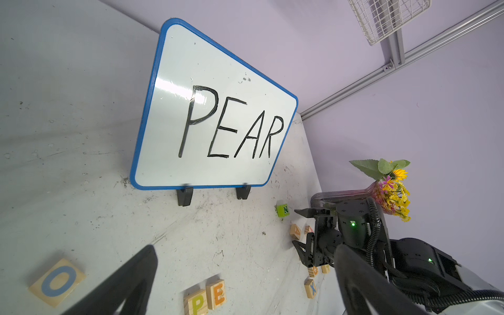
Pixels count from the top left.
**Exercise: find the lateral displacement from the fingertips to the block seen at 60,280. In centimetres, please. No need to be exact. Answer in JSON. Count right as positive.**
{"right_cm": -19}

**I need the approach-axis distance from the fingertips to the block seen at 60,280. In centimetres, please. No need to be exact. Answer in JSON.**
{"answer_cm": 4}

